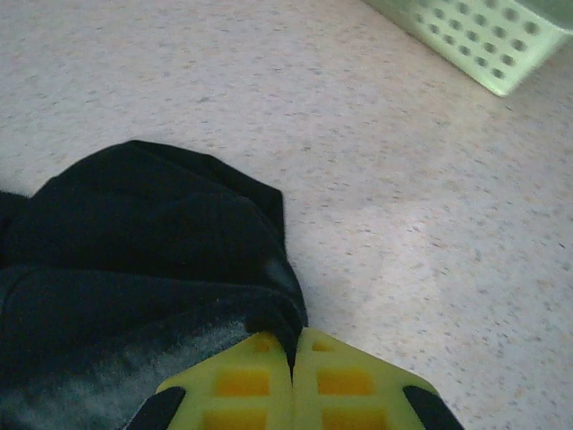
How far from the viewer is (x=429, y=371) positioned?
240 mm

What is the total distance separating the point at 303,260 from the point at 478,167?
0.152m

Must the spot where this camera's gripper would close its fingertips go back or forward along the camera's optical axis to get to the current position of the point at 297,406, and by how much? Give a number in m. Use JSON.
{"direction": "back", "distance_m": 0.035}

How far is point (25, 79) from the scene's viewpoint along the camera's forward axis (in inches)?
13.14

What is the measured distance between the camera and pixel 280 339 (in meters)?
0.083

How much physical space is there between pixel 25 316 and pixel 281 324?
218 mm

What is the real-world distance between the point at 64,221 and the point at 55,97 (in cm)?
13.3

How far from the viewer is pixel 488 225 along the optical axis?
0.256 metres

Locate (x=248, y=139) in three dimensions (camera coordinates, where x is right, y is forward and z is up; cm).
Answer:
(-3.3, 29.3, 6.6)

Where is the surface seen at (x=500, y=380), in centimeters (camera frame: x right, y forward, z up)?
(14.3, 23.4, -10.9)

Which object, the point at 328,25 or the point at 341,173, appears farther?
the point at 328,25

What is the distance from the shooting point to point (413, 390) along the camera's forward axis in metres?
0.061

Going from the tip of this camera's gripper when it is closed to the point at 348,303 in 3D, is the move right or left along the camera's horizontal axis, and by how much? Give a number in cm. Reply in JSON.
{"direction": "right", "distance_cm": 4.3}

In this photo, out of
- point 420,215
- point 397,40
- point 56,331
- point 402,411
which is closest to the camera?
point 402,411

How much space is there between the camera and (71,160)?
12.17 inches

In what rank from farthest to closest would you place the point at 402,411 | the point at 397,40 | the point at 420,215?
the point at 397,40 → the point at 420,215 → the point at 402,411

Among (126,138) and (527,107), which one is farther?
(126,138)

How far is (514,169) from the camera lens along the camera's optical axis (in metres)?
0.262

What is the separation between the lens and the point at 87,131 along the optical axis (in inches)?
12.33

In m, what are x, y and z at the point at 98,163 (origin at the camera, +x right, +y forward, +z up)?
(-0.158, 0.291, 0.046)

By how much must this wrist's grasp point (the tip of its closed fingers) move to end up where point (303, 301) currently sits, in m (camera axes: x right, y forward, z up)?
(0.010, 0.166, -0.026)

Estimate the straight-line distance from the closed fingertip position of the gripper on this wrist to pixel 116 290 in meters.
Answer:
0.170

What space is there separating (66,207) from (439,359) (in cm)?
30.4

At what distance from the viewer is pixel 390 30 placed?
0.299 metres

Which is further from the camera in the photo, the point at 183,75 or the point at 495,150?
the point at 183,75

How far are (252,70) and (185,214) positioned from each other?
142 millimetres

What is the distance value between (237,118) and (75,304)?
18.4cm
